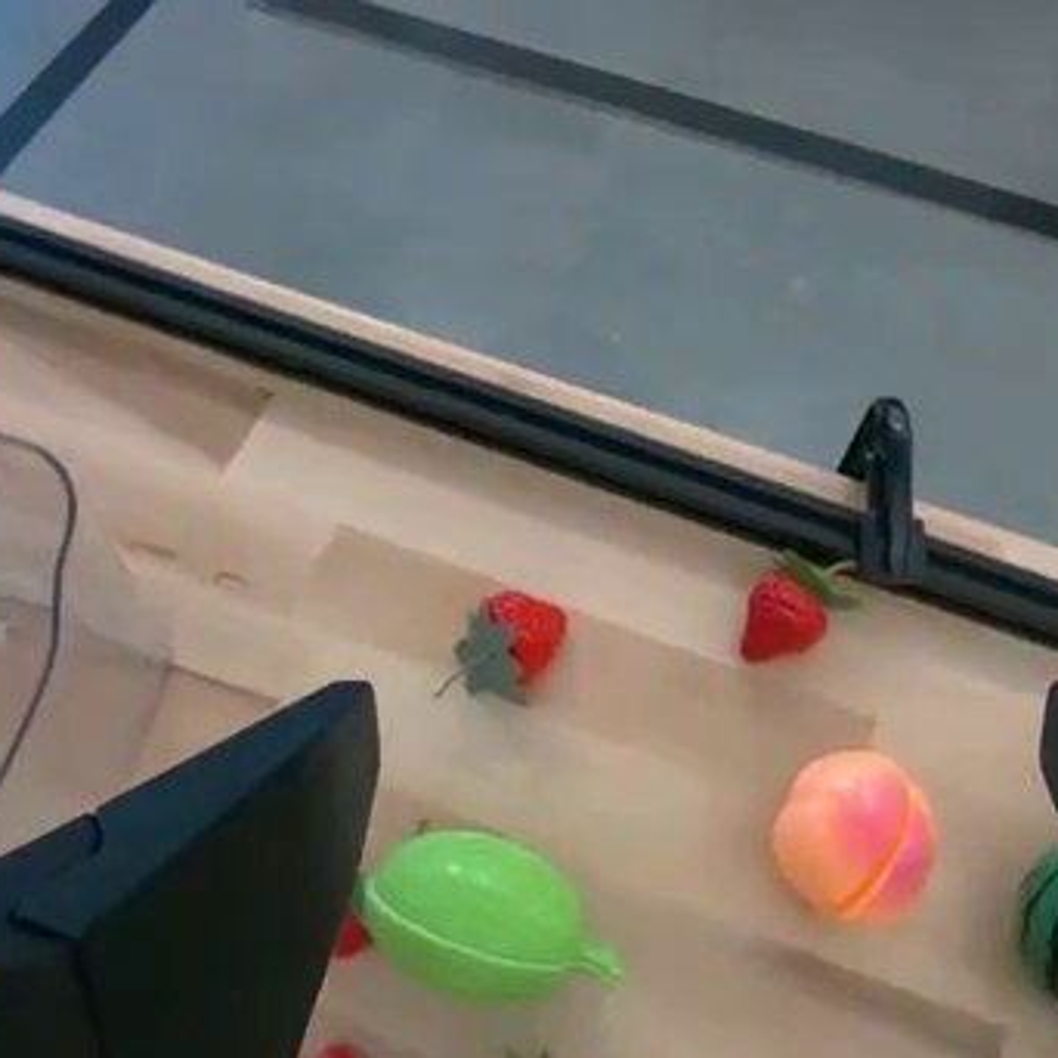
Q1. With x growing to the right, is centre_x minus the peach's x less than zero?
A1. Yes.

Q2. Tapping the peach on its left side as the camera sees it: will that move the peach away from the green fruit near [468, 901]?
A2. Yes.

